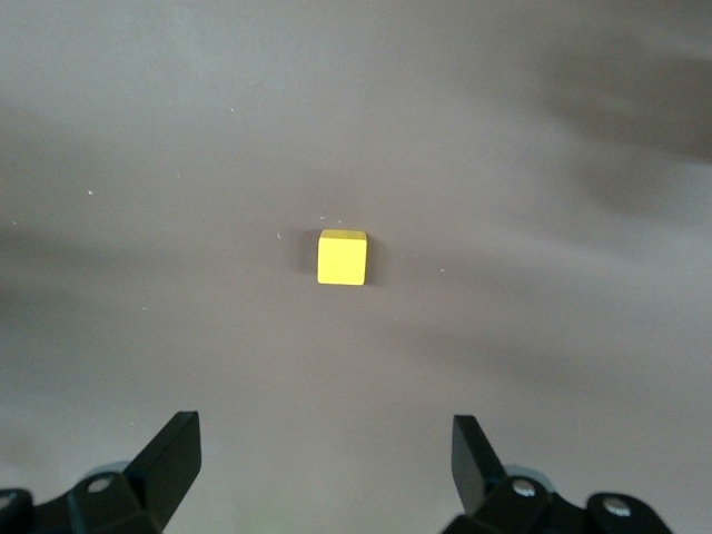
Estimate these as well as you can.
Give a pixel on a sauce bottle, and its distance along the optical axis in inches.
Can't see any sauce bottle.
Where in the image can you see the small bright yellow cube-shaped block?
(342, 256)
